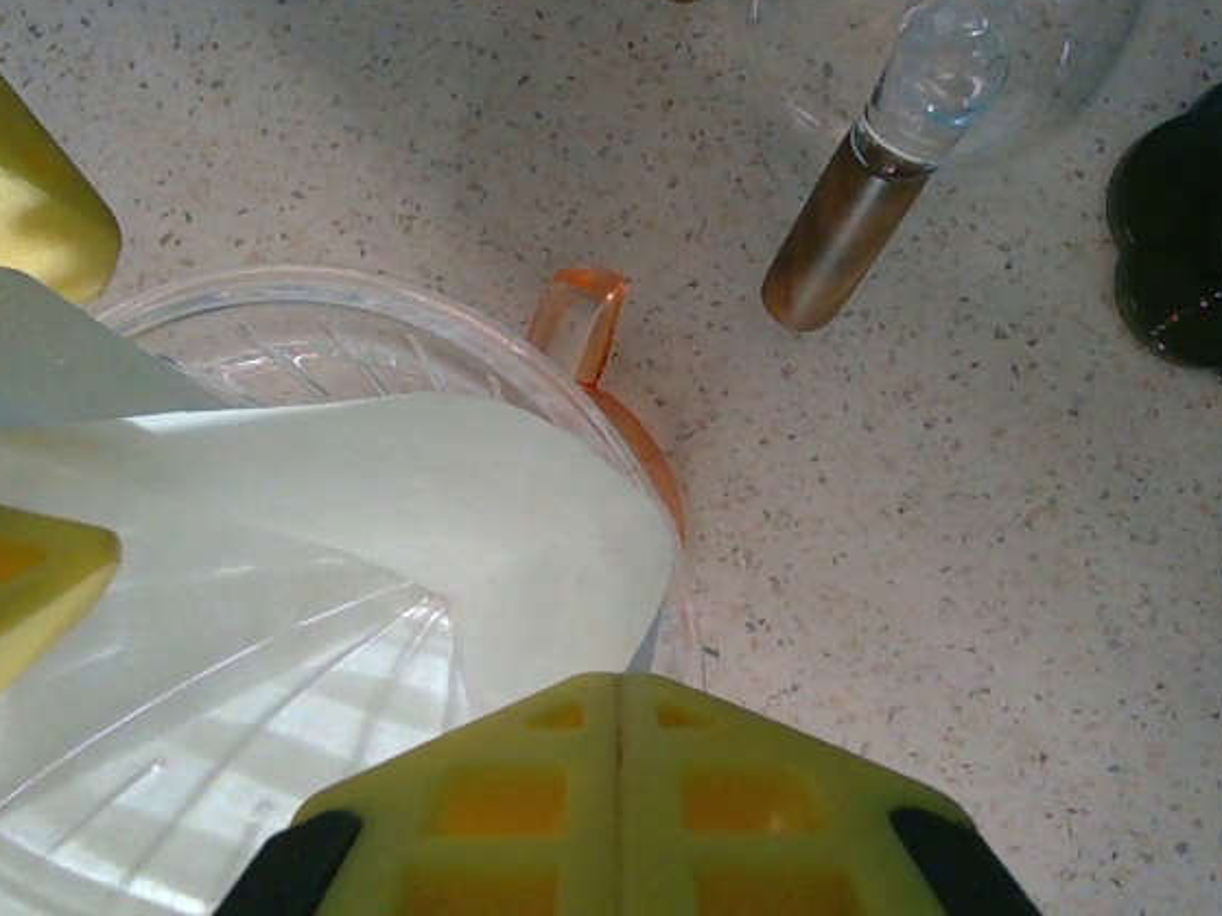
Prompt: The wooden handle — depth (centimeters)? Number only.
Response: 19.6

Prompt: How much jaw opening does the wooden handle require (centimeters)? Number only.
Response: 2.0

